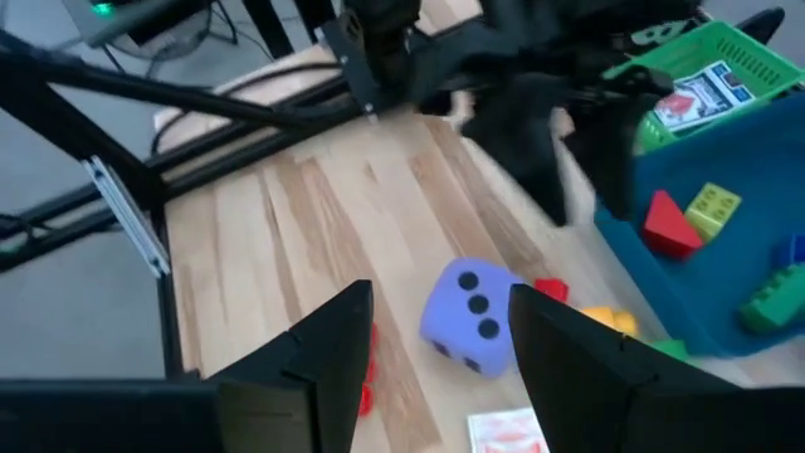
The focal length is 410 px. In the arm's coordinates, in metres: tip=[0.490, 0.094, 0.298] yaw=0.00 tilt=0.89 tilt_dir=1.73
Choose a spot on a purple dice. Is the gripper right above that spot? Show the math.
Purple dice: pixel (466, 316)
Going straight down, the gripper lands at: (478, 410)
Offset right in the picture ≈ -0.002 m
Offset up in the picture ≈ 0.064 m
Picture right, in the arm's axes = (cos(yaw), sin(yaw)) = (cos(0.00), sin(0.00)) = (1.000, 0.000)
Picture up, in the arm's axes = (-sin(yaw), cos(yaw)) = (0.000, 1.000)
Move = offset right · picture right + offset up · picture up = -0.002 · (1.000, 0.000) + 0.064 · (0.000, 1.000) = (-0.002, 0.064) m
Goal = tip + move = (0.490, 0.094) + (-0.002, 0.064) = (0.488, 0.158) m
Distance to move = √((-0.002)² + 0.064²) = 0.064 m
Lined up (within 0.02 m)? 0.064 ≥ 0.02, so no
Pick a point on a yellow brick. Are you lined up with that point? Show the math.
Yellow brick: pixel (713, 205)
Going straight down, the gripper lands at: (478, 410)
Offset right in the picture ≈ 0.245 m
Offset up in the picture ≈ 0.177 m
Picture right, in the arm's axes = (cos(yaw), sin(yaw)) = (cos(0.00), sin(0.00)) = (1.000, 0.000)
Picture up, in the arm's axes = (-sin(yaw), cos(yaw)) = (0.000, 1.000)
Move = offset right · picture right + offset up · picture up = 0.245 · (1.000, 0.000) + 0.177 · (0.000, 1.000) = (0.245, 0.177) m
Goal = tip + move = (0.490, 0.094) + (0.245, 0.177) = (0.735, 0.271) m
Distance to move = √(0.245² + 0.177²) = 0.302 m
Lined up (within 0.02 m)? 0.302 ≥ 0.02, so no
